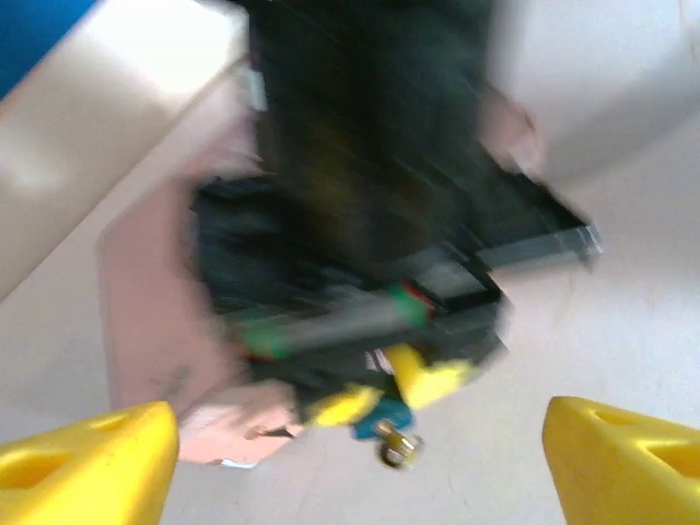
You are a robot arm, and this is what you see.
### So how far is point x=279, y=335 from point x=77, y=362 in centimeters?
38.7 cm

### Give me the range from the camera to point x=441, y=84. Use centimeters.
7.7 cm

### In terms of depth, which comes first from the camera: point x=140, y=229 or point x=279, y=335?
point x=279, y=335

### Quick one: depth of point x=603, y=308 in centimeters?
21.1 cm

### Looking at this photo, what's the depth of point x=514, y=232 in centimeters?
10.7 cm

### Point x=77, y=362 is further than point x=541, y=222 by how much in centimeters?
29.2 cm

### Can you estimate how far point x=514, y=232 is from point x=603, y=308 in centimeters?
13.6 cm

